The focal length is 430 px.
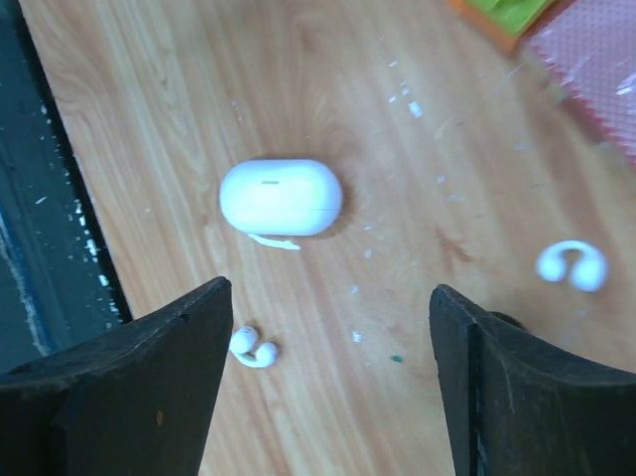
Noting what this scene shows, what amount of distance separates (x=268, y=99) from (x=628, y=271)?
0.668 feet

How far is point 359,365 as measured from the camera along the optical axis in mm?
239

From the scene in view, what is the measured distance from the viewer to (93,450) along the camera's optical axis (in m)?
0.07

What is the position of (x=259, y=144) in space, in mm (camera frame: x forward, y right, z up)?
(248, -33, 53)

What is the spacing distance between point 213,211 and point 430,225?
0.417 ft

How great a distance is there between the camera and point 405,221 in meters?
0.23

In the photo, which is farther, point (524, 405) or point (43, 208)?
point (43, 208)

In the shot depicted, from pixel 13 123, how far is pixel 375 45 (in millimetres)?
250

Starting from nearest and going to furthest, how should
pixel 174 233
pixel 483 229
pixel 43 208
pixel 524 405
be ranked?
1. pixel 524 405
2. pixel 483 229
3. pixel 174 233
4. pixel 43 208

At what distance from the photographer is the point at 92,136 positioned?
0.937ft

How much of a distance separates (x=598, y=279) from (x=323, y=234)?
5.35 inches

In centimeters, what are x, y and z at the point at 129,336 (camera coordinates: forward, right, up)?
(9.6, -4.0, -2.1)

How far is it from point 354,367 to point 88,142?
220 millimetres

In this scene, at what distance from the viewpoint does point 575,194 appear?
0.20 m

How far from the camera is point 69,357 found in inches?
3.32

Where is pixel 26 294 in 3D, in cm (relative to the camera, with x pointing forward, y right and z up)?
(31.0, -20.0, -3.9)

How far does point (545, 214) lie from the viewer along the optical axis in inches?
7.96

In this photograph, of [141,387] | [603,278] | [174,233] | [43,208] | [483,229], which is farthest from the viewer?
[43,208]

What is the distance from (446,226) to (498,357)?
147 millimetres

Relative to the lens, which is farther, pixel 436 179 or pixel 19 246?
pixel 19 246

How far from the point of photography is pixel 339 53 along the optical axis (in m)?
0.23

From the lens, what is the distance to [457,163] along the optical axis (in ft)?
0.70

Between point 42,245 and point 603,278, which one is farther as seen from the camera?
point 42,245
